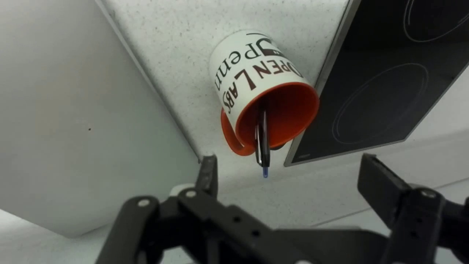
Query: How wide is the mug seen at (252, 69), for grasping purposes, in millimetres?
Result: 83 millimetres
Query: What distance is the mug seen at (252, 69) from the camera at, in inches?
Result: 9 inches
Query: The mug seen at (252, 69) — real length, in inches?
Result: 5 inches
